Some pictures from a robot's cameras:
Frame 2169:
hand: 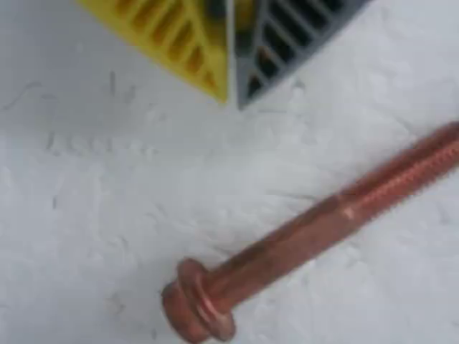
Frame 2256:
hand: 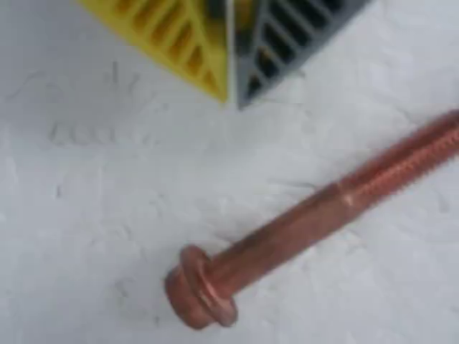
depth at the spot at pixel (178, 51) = 85 millimetres.
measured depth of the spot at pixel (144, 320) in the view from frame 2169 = 141 millimetres.
